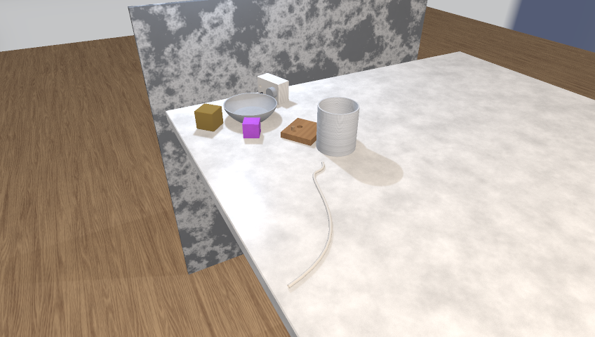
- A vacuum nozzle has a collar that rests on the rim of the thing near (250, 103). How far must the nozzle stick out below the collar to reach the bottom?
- 1.2in
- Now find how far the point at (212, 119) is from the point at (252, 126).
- 4.1in
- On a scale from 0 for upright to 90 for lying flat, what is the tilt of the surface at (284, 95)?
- 0°
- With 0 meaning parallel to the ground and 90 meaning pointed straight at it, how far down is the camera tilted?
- 34°
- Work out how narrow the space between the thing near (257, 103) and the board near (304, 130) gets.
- 2.3in
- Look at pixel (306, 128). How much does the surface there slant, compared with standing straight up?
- 89°
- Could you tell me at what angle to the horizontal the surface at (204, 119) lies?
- 90°
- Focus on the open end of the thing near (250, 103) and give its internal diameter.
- 5.2in
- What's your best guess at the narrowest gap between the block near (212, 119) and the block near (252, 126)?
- 2.8in
